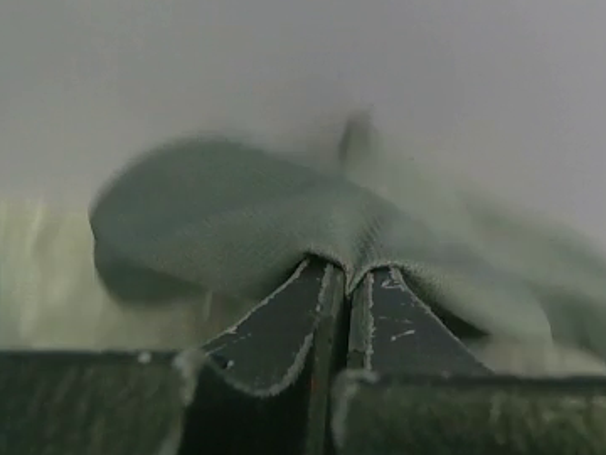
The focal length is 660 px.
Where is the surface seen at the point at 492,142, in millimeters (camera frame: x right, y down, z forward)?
(197, -88, 664)

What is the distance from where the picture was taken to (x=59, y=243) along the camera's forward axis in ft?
2.072

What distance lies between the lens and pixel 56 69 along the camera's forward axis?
53.4cm

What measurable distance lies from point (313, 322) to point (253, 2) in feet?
1.443

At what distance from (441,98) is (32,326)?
40.4cm

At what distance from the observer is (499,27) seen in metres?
0.530

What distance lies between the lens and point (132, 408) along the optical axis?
0.034m

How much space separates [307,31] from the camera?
0.518 metres

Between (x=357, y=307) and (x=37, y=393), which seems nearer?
(x=37, y=393)

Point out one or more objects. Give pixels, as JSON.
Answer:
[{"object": "grey-olive cloth", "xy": [236, 209]}]

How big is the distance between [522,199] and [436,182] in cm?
12.6

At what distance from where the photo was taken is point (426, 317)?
3.67 inches

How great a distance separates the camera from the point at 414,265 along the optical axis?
142mm

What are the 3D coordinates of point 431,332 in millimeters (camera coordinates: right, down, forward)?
(17, 14, 88)

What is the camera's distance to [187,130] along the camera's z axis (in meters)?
0.607

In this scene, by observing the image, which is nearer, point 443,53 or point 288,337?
point 288,337

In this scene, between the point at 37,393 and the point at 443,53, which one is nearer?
the point at 37,393

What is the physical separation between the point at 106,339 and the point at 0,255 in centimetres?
11.6
